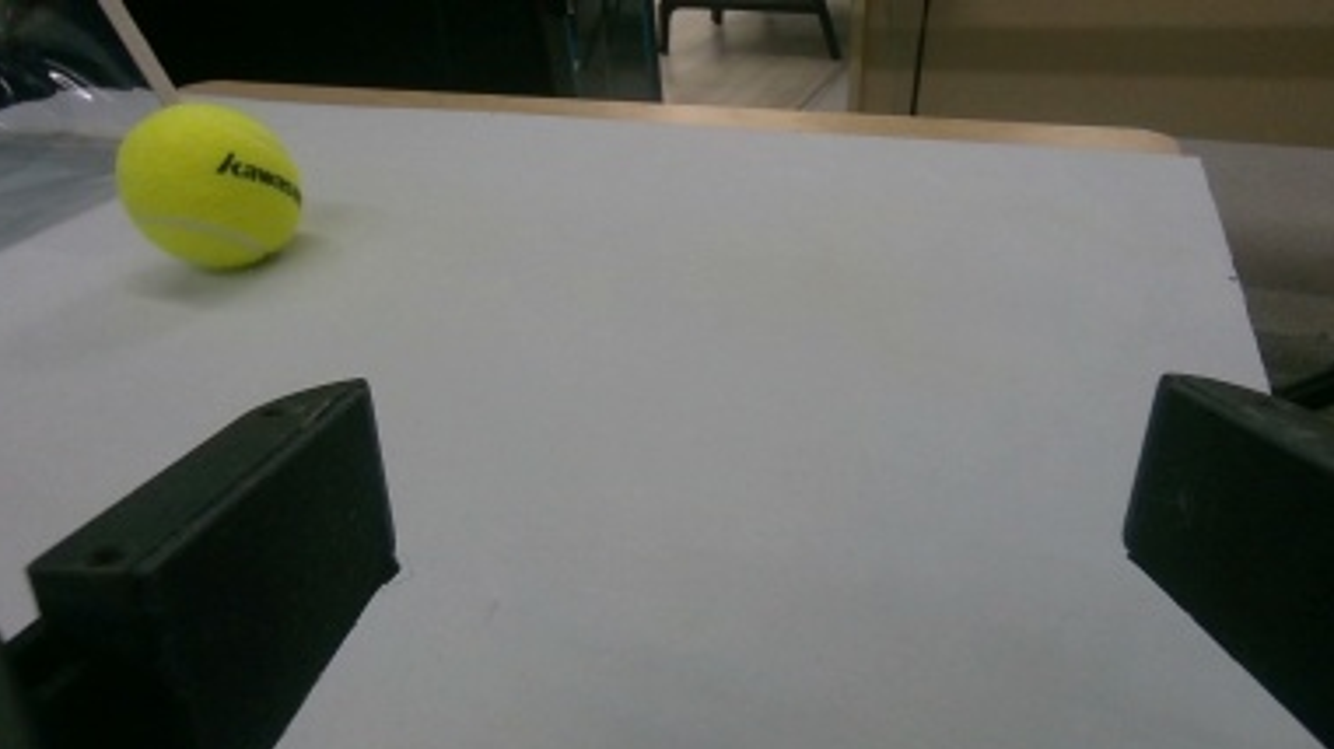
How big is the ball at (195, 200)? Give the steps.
Actual size ~ 6.7 cm
Edge pixels: (153, 244), (269, 127)
Size in pixels = sqrt((269 - 153)**2 + (244 - 127)**2) = 165 px
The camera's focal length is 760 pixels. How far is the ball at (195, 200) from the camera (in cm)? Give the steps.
Depth = focal length * actual size / size in pixels = 760 * 6.7 / 165 = 30.9 cm
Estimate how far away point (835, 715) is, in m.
0.152
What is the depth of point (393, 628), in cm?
17.8
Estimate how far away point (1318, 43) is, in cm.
109.4
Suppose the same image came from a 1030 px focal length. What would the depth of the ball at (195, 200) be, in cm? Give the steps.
Depth = focal length * actual size / size in pixels = 1030 * 6.7 / 165 = 41.8 cm
